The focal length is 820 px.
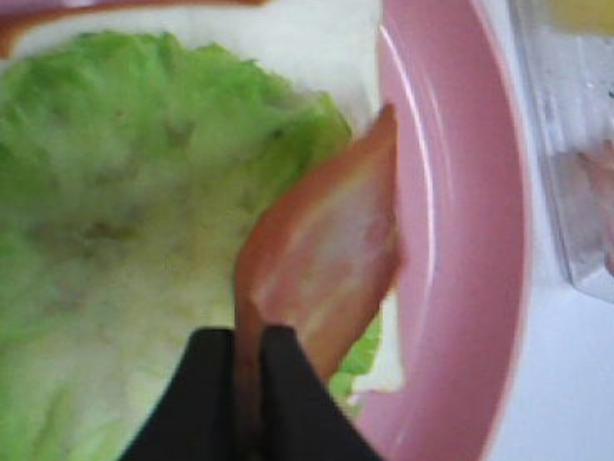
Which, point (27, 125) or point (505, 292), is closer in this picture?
point (27, 125)

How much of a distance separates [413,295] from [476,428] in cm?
4.0

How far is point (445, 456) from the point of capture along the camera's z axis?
24.0 centimetres

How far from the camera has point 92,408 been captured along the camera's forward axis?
0.545ft

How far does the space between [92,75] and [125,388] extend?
6.5 cm

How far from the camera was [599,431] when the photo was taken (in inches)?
13.45

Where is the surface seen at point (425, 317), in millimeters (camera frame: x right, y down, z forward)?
(34, 25, 249)

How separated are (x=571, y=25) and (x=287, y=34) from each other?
122 mm

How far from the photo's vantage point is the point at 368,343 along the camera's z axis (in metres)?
0.205

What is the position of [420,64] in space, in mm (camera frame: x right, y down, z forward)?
(31, -46, 228)

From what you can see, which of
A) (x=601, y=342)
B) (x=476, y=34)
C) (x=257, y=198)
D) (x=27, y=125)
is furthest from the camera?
(x=601, y=342)

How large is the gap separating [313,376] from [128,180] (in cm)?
7.4

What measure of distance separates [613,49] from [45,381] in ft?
0.640

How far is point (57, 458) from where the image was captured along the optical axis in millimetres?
163

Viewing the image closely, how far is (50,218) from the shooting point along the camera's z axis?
0.495 feet

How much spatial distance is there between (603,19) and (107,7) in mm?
163

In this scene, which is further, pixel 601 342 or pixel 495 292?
pixel 601 342

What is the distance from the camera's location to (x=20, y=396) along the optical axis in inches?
6.13

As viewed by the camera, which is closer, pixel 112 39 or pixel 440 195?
pixel 112 39

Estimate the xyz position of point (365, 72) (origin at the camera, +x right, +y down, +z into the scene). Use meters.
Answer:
(0.014, -0.039, 0.203)

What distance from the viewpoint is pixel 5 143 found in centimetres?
14.6

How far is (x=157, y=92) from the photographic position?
0.534 feet

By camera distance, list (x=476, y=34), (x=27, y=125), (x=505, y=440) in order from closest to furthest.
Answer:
1. (x=27, y=125)
2. (x=476, y=34)
3. (x=505, y=440)
